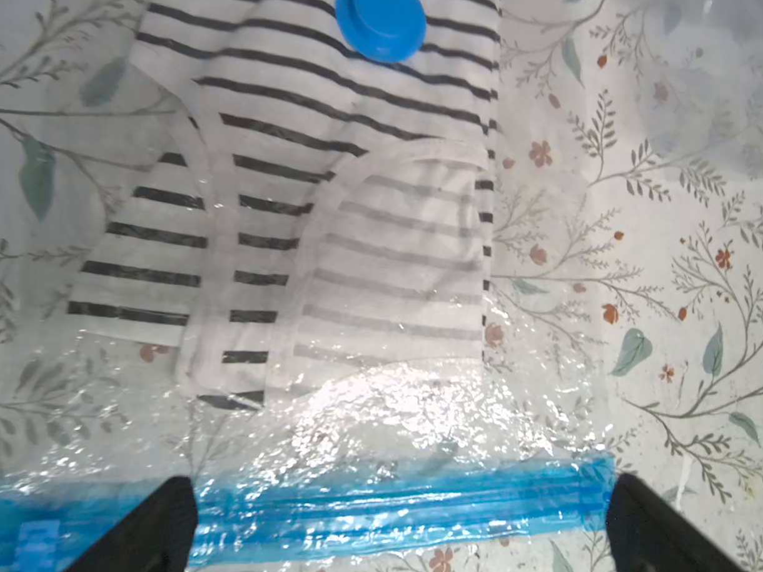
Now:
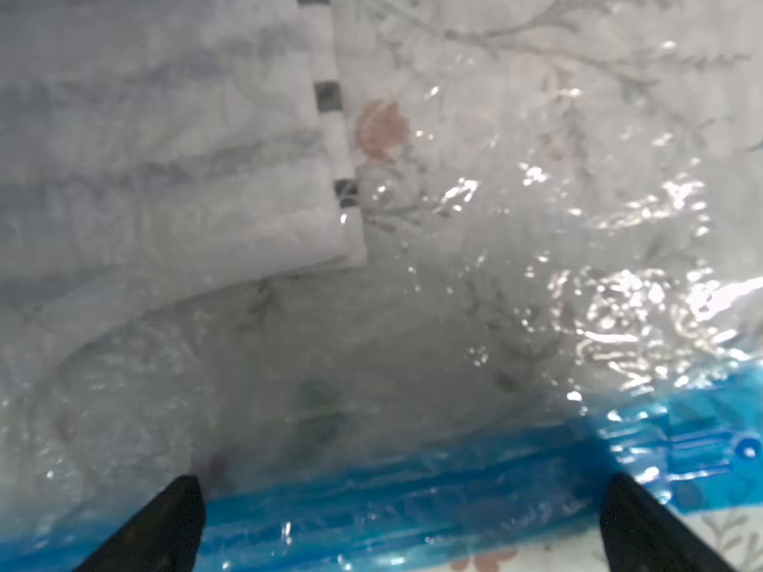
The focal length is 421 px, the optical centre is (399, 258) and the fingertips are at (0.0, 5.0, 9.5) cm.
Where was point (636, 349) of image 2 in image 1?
[569, 441]
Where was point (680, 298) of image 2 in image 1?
[583, 424]
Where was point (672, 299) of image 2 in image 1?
[580, 424]
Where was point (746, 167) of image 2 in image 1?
[605, 380]
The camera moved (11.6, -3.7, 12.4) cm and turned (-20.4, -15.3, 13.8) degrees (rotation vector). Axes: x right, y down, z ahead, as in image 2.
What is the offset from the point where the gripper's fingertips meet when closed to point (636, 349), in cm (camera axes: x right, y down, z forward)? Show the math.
Match in image 1: (569, 441)
Lens distortion: small, but non-square pixels can throw off triangulation
Depth ≈ 9.2 cm
Right of the camera = (x - centre x) * depth / focal length = (636 - 399) * 9.2 / 421 = 5.2 cm
Down from the camera = (y - centre y) * depth / focal length = (349 - 258) * 9.2 / 421 = 2.0 cm
From the fingertips = (right, down, depth) - fingertips = (5.2, 2.0, 9.2) - (0.0, 5.0, 9.5) = (5.2, -3.0, -0.3) cm
Is that point where the fingertips would close? no
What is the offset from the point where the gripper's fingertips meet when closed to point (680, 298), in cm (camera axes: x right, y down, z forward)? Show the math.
Match in image 1: (583, 424)
Lens distortion: small, but non-square pixels can throw off triangulation
Depth ≈ 9.0 cm
Right of the camera = (x - centre x) * depth / focal length = (680 - 399) * 9.0 / 421 = 6.0 cm
Down from the camera = (y - centre y) * depth / focal length = (298 - 258) * 9.0 / 421 = 0.9 cm
From the fingertips = (right, down, depth) - fingertips = (6.0, 0.9, 9.0) - (0.0, 5.0, 9.5) = (6.0, -4.1, -0.5) cm
Is that point where the fingertips would close? no
